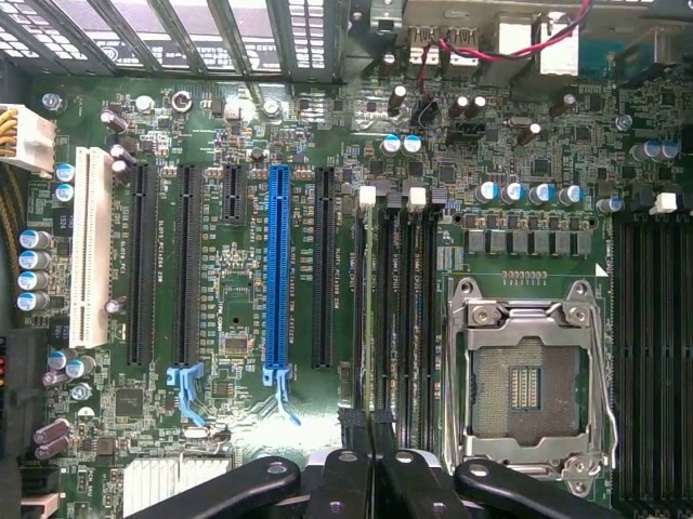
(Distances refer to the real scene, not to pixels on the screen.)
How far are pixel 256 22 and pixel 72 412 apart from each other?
0.603 feet

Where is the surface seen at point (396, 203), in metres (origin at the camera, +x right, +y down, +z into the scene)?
(0.022, -0.026, 0.181)

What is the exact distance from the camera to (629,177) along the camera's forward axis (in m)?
0.206

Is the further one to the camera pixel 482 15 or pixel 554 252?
pixel 554 252

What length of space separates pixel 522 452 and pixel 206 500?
16.4 cm

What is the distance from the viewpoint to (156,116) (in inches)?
7.74

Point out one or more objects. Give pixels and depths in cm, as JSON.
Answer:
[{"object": "empty processor socket", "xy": [531, 377], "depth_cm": 19.9}]

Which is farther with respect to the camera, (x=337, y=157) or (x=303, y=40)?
(x=337, y=157)

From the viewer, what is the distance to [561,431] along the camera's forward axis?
198mm

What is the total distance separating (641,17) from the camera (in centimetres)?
17.8

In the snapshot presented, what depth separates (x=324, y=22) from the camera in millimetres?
153

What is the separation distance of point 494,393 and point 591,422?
49 millimetres

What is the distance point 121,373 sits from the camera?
0.631 ft

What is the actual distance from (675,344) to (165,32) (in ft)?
0.868

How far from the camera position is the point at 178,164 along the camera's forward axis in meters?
0.187

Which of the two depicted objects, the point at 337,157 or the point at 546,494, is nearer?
the point at 546,494

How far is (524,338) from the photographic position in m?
0.198

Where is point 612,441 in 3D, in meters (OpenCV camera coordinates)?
(0.125, 0.083, 0.198)
